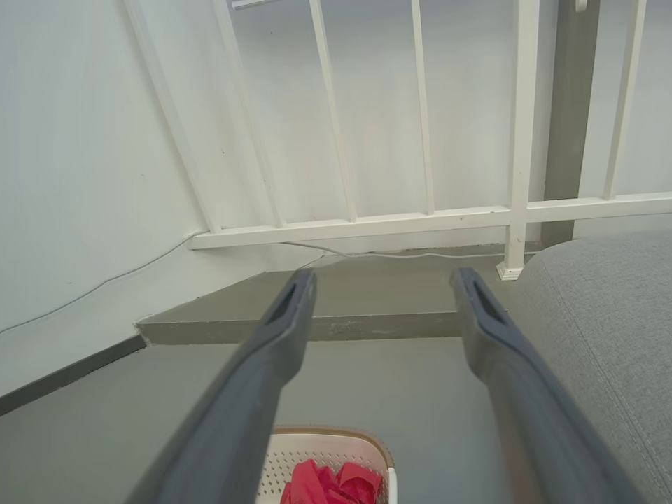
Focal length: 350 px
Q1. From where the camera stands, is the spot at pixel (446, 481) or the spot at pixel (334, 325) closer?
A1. the spot at pixel (446, 481)

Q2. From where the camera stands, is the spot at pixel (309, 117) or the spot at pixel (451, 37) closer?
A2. the spot at pixel (451, 37)

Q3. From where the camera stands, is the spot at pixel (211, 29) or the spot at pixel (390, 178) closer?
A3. the spot at pixel (211, 29)

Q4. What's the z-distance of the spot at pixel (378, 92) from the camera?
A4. 94.3 cm

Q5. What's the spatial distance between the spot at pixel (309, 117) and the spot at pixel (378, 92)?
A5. 21.5 cm

